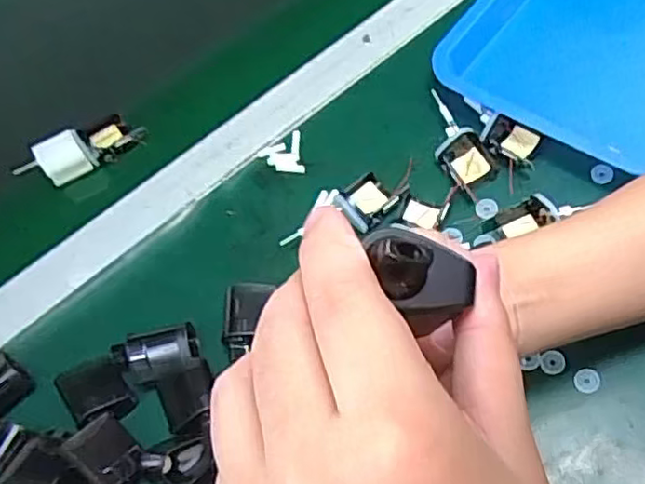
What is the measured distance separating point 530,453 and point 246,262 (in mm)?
367

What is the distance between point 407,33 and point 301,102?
0.386 feet

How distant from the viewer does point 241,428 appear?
16.6 centimetres

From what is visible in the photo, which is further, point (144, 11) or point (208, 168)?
point (144, 11)

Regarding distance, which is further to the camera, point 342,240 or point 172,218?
point 172,218

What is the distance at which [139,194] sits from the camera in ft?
1.810

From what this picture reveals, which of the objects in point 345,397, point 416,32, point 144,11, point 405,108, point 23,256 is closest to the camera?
point 345,397

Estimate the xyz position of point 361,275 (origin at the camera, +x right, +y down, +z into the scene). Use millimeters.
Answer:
(11, 9, 164)

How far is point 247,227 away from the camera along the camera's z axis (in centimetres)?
52.0

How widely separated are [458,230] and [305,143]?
155mm

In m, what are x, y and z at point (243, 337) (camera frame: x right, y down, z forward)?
(-0.052, 0.067, 0.441)

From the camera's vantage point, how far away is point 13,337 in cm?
49.0

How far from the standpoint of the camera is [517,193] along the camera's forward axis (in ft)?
1.587

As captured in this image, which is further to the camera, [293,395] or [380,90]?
[380,90]

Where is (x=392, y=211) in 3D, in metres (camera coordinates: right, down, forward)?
(0.056, -0.022, 0.488)

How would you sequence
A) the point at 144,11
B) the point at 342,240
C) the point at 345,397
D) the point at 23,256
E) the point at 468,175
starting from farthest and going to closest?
the point at 144,11, the point at 23,256, the point at 468,175, the point at 342,240, the point at 345,397

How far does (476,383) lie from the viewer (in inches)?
6.84

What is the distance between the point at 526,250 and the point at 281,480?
0.232 metres

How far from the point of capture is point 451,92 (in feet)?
1.712

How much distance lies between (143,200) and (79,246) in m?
0.059

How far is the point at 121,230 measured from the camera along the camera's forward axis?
535 millimetres

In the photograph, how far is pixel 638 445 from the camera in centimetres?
35.8

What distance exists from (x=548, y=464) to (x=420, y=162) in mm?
258
